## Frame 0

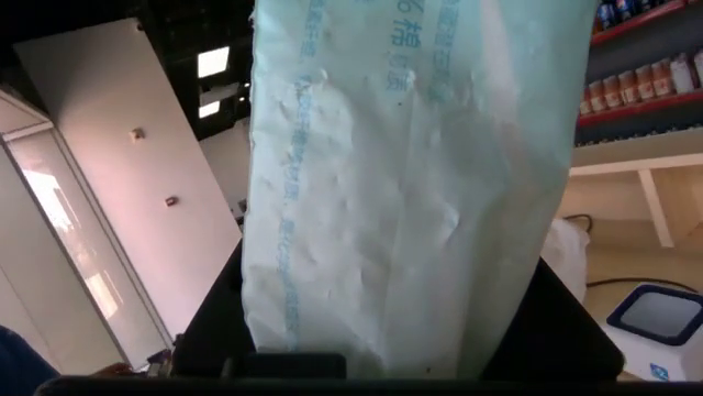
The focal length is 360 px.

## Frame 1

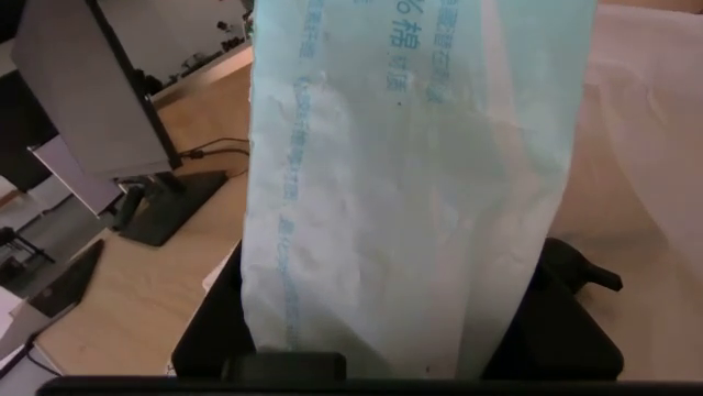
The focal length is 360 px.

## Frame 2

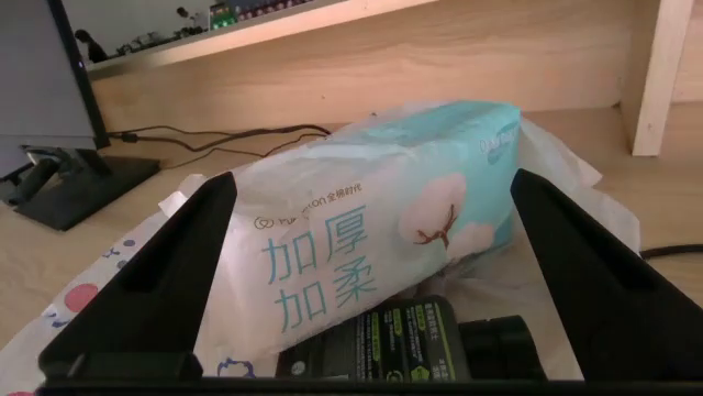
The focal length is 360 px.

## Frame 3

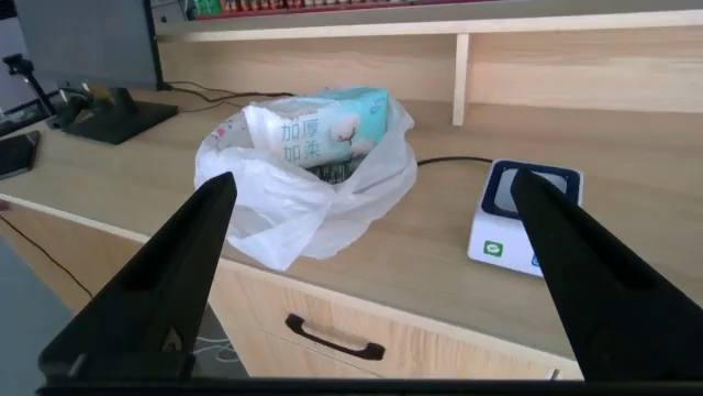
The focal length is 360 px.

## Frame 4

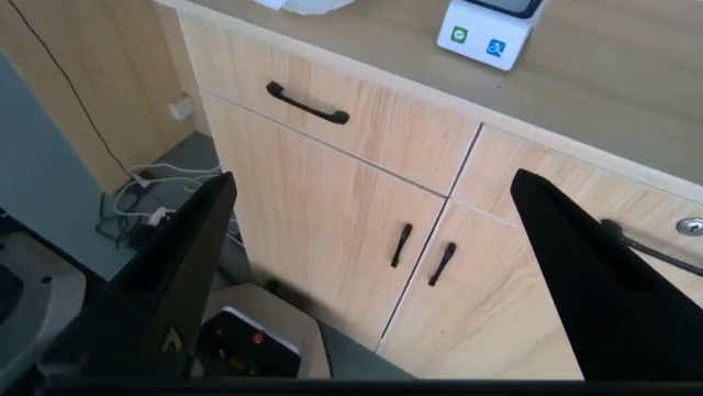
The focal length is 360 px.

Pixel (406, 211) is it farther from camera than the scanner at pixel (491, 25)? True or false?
True
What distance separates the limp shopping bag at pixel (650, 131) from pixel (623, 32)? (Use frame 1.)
4.8 cm
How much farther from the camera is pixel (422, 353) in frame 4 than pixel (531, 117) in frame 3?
32.8 cm
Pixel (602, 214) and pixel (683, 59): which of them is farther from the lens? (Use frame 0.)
Pixel (683, 59)
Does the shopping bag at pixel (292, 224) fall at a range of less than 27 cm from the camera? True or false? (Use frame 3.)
False
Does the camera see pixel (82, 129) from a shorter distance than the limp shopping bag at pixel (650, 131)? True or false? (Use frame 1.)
False
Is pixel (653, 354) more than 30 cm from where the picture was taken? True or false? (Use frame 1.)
False
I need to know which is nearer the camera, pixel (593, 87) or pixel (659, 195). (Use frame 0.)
Pixel (659, 195)
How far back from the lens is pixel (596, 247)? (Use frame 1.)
19.6 cm
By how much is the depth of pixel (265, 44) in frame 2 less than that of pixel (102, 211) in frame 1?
62.0 cm
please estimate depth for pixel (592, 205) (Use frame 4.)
40.1 cm
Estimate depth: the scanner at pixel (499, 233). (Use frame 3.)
35.7 cm
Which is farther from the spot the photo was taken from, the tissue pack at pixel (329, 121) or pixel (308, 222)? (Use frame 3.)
The tissue pack at pixel (329, 121)
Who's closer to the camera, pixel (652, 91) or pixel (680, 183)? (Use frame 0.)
Pixel (680, 183)
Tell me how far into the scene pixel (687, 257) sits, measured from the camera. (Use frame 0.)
60.2 cm
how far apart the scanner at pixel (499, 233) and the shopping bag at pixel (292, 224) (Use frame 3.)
20.4 cm
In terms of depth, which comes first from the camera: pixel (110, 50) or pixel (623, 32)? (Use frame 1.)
Pixel (623, 32)
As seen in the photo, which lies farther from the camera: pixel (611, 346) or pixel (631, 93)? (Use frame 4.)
Pixel (631, 93)
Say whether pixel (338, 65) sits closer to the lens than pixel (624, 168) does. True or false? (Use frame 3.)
False
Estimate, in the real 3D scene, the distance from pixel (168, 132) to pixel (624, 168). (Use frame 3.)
82.6 cm
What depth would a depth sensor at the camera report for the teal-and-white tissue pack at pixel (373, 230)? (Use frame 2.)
17.4 cm
